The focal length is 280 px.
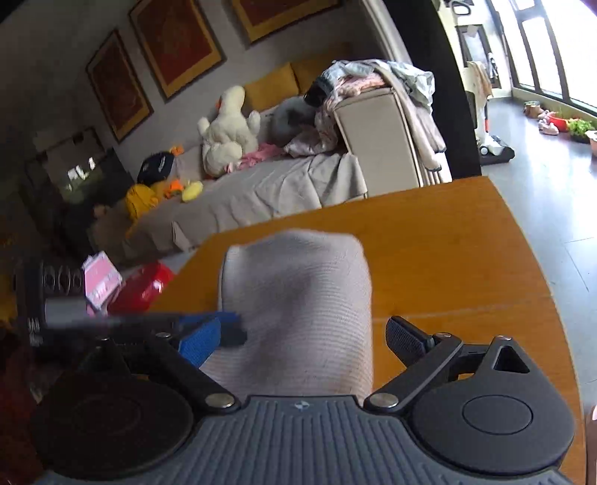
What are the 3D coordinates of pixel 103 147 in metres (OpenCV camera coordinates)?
(-2.273, -1.216, 2.405)

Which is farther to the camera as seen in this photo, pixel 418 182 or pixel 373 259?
pixel 418 182

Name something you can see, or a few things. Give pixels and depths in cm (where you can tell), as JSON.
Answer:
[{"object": "garment", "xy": [299, 299]}, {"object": "red box", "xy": [142, 291], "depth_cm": 65.4}, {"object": "sofa", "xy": [261, 183], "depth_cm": 121.9}]

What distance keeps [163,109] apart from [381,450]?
2.642m

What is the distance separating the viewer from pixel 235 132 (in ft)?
5.188

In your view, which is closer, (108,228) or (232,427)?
(232,427)

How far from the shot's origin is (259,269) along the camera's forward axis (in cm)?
27.1

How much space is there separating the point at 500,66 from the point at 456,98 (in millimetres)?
2857

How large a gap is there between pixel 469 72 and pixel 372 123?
3.382ft

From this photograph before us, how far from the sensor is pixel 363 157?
99.0cm

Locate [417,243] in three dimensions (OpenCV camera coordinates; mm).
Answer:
(138, -13, 314)

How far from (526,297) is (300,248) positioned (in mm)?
222

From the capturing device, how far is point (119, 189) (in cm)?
237.1

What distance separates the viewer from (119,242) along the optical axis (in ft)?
6.072

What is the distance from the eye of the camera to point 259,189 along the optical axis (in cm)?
121.0

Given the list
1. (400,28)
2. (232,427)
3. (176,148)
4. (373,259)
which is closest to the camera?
(232,427)

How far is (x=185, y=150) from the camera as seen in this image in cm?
214.8

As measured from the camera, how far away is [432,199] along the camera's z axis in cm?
37.7
